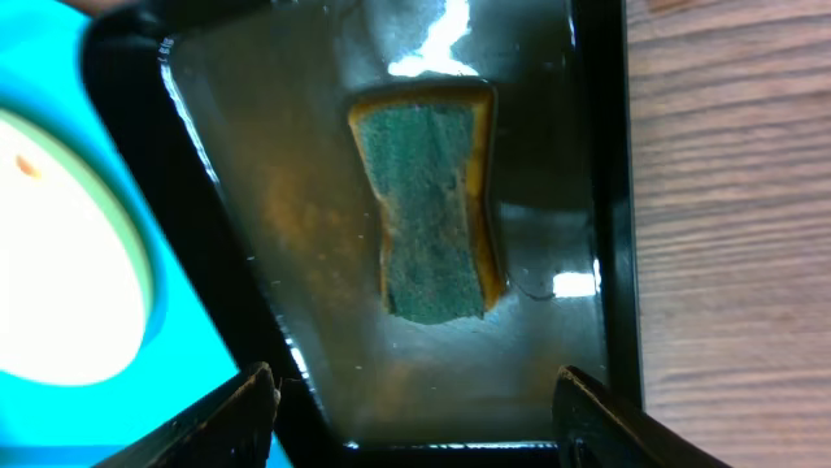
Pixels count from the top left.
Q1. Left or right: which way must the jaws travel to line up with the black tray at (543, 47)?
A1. right

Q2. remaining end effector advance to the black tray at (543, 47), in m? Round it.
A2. 0.10 m

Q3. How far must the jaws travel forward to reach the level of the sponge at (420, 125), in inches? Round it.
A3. 3 in

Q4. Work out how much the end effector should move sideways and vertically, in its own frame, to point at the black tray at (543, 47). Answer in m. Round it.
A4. 0.05 m to the right / 0.07 m up

